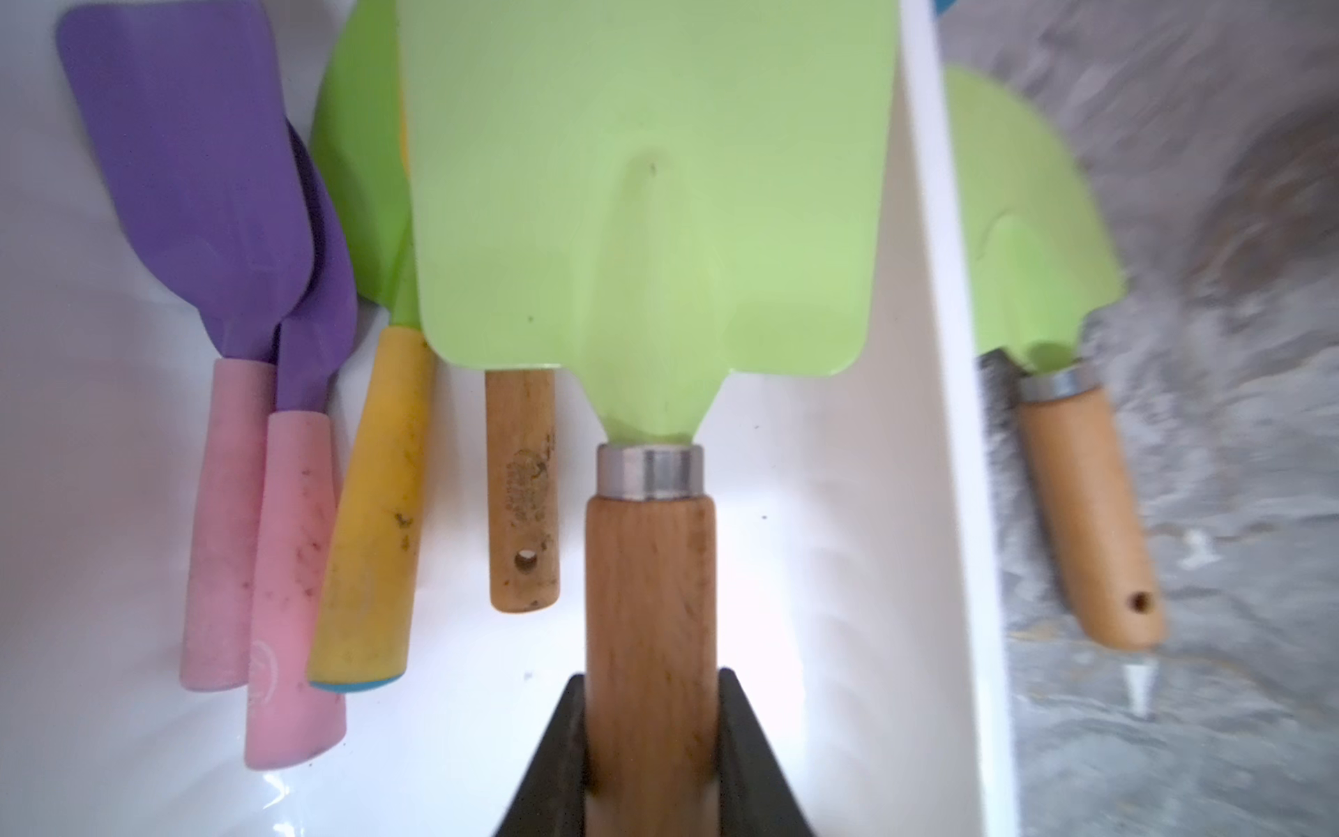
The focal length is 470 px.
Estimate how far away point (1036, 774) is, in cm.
16.9
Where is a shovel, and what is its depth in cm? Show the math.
Position in the image: (1043, 263)
Edge pixels: (1026, 103), (1089, 635)
Size in the image = √((1089 - 1026)² + (635 - 103)²) = 536 px
True size ≈ 16.8 cm
Distance from the camera = focal length × true size / size in the image = 470 × 16.8 / 536 = 14.7 cm
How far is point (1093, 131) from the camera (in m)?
0.158
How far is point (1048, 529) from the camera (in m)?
0.164
